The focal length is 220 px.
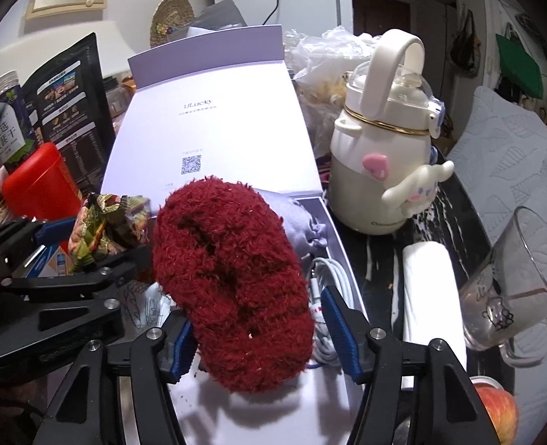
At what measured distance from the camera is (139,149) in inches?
7.96

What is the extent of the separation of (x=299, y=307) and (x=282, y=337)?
14 mm

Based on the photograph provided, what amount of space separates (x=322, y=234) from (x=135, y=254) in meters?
0.133

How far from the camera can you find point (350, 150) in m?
0.167

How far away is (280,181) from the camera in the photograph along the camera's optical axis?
0.606 feet

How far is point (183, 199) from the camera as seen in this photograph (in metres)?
0.092

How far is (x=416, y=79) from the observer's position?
12.5 cm

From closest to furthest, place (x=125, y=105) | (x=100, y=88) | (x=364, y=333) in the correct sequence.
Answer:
(x=364, y=333) < (x=100, y=88) < (x=125, y=105)

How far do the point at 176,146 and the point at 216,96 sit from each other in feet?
0.261

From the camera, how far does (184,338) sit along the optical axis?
74mm

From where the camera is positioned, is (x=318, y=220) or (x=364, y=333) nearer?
(x=364, y=333)

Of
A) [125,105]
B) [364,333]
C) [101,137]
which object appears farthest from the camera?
[125,105]

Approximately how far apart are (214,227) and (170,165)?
140 millimetres

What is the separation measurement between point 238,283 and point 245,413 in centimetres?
10.9

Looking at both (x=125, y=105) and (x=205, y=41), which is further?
(x=125, y=105)

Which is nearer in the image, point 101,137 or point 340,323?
point 340,323

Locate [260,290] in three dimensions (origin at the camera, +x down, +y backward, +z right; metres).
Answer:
(0.027, -0.086, -0.005)

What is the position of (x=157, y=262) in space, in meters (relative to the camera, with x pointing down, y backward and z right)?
(0.017, -0.087, -0.050)

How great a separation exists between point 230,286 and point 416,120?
0.546 feet

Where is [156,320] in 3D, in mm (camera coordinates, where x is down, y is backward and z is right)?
(70, -133, -84)

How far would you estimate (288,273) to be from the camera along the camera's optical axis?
90mm

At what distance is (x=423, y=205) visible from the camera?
0.161 metres

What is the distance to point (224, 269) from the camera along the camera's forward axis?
0.088 m
